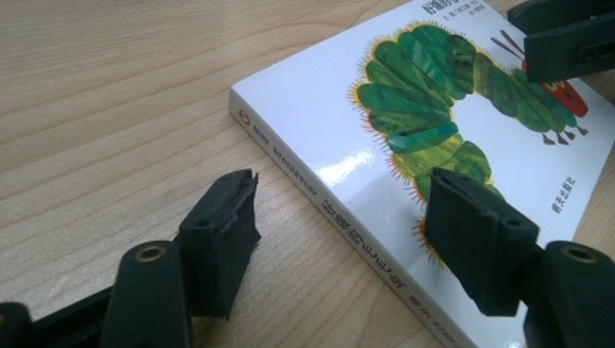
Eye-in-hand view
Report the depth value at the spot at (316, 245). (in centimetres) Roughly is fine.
11 centimetres

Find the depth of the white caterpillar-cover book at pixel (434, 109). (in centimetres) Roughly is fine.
14 centimetres

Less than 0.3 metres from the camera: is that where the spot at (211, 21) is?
Yes

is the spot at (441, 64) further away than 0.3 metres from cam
No

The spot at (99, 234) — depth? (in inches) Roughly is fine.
4 inches

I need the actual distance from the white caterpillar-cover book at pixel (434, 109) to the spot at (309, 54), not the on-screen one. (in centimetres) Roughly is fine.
6 centimetres

